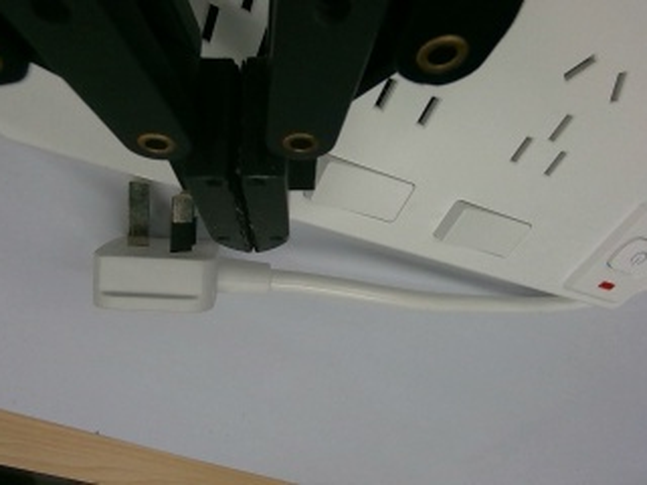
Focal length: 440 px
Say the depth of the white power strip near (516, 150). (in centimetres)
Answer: 12.4 cm
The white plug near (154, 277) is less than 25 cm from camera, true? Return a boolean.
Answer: true
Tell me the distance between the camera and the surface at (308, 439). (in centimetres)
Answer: 25.0 cm
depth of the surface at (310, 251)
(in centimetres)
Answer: 16.6 cm
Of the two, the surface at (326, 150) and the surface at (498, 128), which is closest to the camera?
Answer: the surface at (326, 150)
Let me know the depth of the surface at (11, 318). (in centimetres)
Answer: 16.4 cm
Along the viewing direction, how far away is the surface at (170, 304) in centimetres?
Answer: 12.4 cm
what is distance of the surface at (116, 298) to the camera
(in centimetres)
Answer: 12.1 cm
